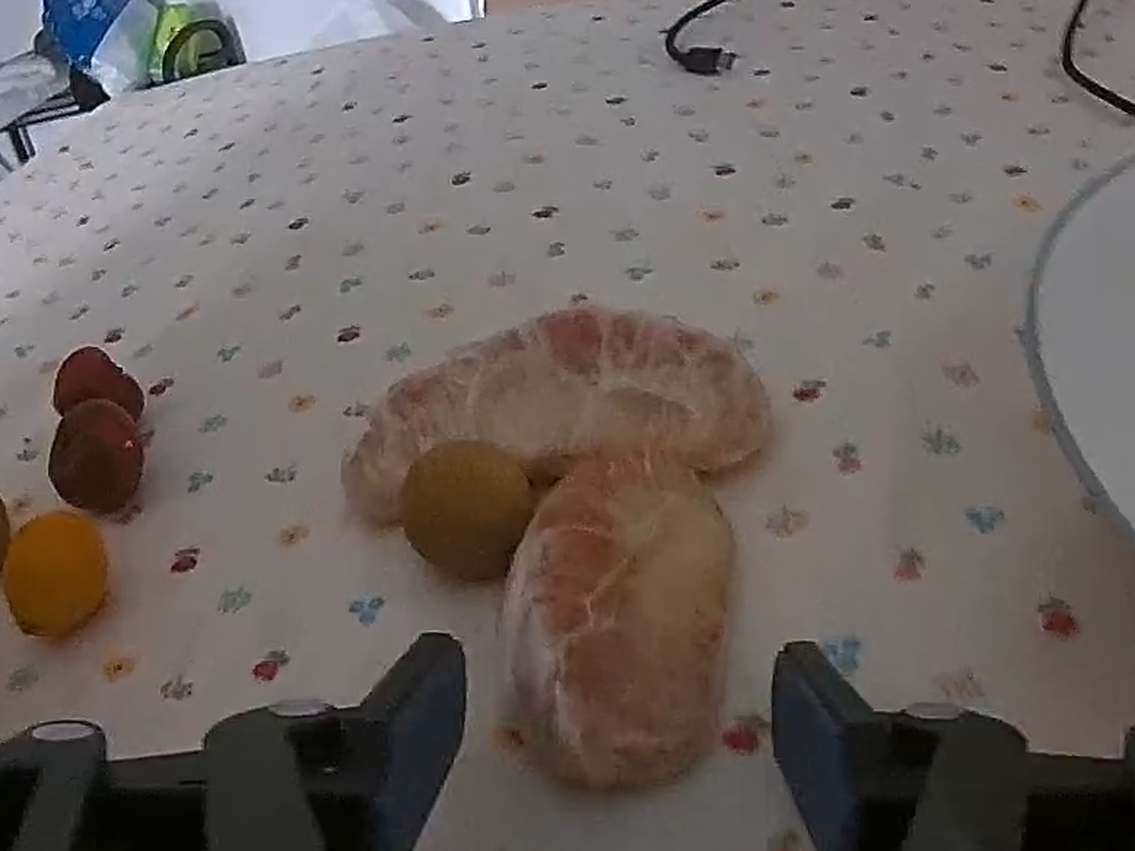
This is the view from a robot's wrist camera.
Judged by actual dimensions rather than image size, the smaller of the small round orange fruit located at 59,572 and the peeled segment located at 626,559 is the small round orange fruit.
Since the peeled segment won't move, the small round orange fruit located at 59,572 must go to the right in the image to meet it.
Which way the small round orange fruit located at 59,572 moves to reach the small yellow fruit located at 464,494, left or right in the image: right.
